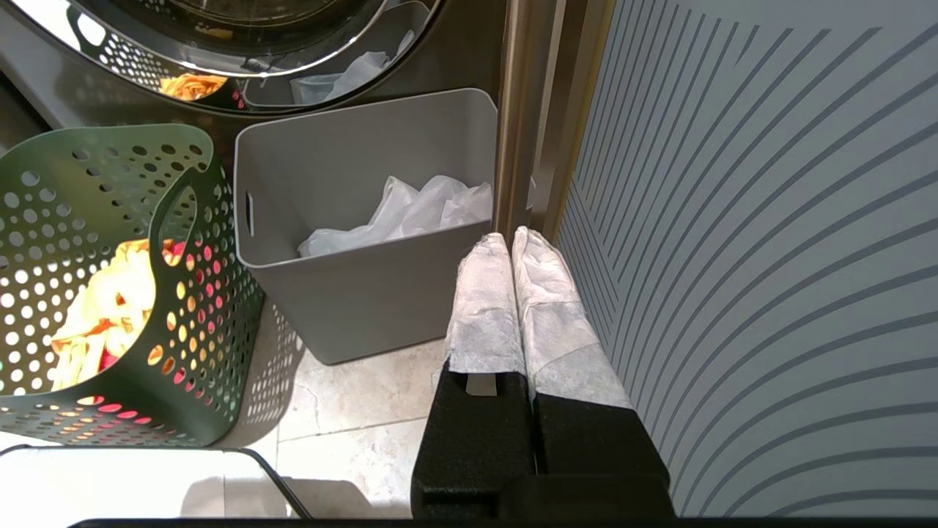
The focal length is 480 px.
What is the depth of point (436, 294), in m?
0.665
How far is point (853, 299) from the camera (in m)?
0.151
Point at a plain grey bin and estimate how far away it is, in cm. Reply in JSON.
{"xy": [363, 298], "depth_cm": 62.1}
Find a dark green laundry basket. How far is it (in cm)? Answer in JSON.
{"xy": [105, 188], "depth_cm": 70.1}
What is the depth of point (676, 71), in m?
0.237
